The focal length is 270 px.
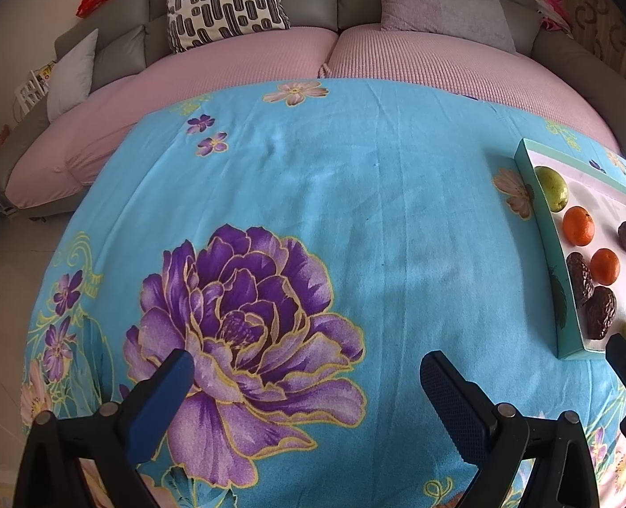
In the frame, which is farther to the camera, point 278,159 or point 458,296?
point 278,159

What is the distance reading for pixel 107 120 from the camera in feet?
1.632

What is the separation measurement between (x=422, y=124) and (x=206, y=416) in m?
0.350

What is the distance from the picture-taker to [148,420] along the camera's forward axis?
5.9 cm

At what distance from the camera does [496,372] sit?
0.138m

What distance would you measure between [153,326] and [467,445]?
0.209m

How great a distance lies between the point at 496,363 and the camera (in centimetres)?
14.1

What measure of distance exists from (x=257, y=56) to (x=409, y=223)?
52.9 cm

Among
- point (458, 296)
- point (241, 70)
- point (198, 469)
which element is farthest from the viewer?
point (241, 70)

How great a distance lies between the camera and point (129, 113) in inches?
18.74

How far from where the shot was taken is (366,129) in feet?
0.904

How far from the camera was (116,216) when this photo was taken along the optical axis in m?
0.241

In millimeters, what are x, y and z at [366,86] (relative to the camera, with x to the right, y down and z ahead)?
(77, -239, 328)

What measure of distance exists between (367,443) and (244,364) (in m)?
0.093

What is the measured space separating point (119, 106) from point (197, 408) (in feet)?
2.455

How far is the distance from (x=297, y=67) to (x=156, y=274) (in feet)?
1.539

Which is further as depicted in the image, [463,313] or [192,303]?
[192,303]

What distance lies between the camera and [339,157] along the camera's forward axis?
25.6 cm

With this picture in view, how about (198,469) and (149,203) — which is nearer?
(198,469)

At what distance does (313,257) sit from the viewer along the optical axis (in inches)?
7.85

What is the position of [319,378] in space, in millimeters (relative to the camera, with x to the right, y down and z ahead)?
(4, 77, 155)

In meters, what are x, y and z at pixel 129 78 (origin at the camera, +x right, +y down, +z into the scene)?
(-0.702, -0.707, 0.713)

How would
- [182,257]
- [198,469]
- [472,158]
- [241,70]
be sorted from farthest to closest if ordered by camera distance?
[241,70] > [472,158] > [182,257] > [198,469]
